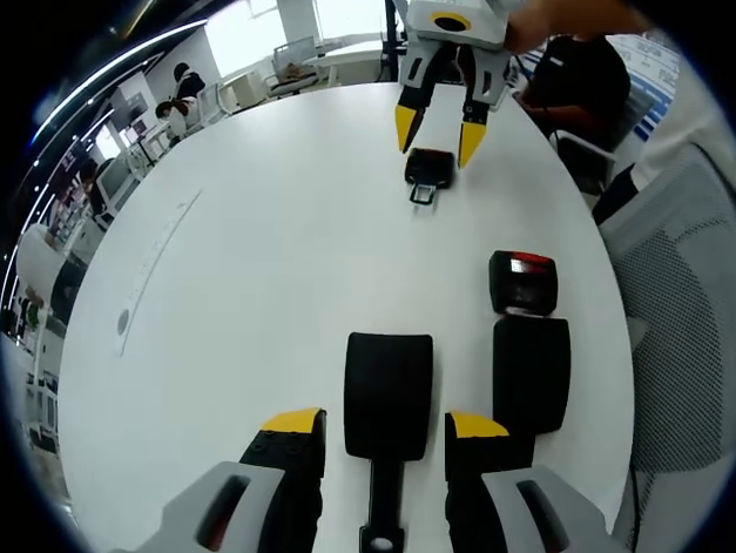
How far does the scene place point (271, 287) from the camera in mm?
202

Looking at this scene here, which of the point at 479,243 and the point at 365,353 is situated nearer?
the point at 365,353

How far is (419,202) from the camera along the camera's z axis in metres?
0.225

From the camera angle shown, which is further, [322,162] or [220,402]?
[322,162]

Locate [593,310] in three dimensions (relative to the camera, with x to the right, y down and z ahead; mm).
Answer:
(196, 26, 149)

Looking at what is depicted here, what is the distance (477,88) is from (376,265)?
0.620 feet

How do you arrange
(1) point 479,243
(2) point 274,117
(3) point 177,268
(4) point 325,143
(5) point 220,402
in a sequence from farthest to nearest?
(2) point 274,117 → (4) point 325,143 → (3) point 177,268 → (1) point 479,243 → (5) point 220,402

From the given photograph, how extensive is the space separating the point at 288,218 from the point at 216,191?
176 mm

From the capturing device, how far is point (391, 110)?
373 mm

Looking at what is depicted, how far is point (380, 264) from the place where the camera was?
0.650ft

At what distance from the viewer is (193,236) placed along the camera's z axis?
26.4cm

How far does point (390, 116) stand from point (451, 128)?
0.106 m

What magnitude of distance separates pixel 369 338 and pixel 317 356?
0.172 feet

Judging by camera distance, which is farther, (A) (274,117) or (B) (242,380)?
(A) (274,117)

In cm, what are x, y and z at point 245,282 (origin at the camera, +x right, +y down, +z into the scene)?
(-11.2, 0.4, 20.9)

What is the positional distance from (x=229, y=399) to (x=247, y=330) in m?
0.059

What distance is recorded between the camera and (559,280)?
0.554 feet

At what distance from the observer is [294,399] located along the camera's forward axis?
151 mm

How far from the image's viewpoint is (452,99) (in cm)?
39.9

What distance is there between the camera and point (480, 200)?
22.5cm

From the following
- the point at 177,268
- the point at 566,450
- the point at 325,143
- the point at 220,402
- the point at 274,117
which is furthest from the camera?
the point at 274,117

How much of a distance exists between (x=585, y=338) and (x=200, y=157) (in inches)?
27.79

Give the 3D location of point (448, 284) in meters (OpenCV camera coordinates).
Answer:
(0.061, 0.006, 0.181)
